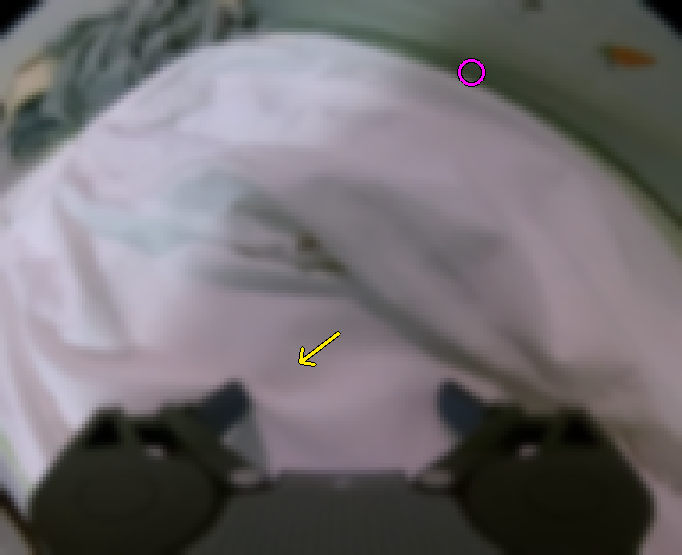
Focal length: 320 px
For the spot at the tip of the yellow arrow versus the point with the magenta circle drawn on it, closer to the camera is the spot at the tip of the yellow arrow.
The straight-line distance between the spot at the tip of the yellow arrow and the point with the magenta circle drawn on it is 15.7 inches.
